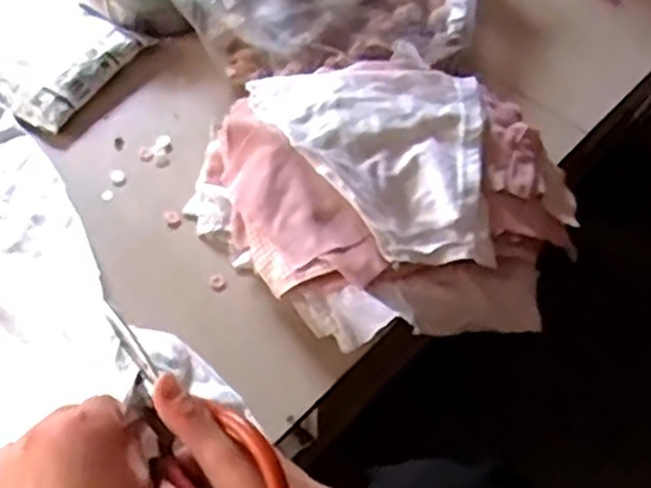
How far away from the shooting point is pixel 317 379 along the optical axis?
1.846 ft

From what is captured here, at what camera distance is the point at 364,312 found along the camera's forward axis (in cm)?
56.1

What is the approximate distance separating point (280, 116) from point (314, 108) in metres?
0.030

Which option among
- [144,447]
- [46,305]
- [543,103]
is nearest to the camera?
[144,447]

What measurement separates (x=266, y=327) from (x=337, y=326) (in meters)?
0.057

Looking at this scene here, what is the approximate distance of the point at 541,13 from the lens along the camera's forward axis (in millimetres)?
782

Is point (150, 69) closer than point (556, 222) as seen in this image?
No

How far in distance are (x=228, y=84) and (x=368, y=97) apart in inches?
5.82

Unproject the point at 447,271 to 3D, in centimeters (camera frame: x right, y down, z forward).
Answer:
(9.1, 2.1, 59.2)

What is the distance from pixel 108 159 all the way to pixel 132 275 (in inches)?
4.65

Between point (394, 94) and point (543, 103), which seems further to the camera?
point (543, 103)

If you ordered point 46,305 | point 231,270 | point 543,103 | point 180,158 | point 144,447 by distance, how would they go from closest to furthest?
point 144,447
point 46,305
point 231,270
point 180,158
point 543,103

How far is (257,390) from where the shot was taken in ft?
1.867

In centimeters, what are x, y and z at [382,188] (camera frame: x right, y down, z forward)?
(4.3, -4.1, 59.4)

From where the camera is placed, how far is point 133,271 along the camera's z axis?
0.619 m

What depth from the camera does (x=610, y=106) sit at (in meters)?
0.764

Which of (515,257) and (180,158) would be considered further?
(180,158)

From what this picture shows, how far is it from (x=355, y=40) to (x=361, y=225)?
224 mm

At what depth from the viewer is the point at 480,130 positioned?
2.031 ft

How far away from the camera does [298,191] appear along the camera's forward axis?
1.953ft

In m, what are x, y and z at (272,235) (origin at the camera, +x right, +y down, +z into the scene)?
(-0.039, -0.007, 0.584)

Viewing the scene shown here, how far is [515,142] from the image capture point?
0.632 m

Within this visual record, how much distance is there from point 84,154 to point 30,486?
1.137ft
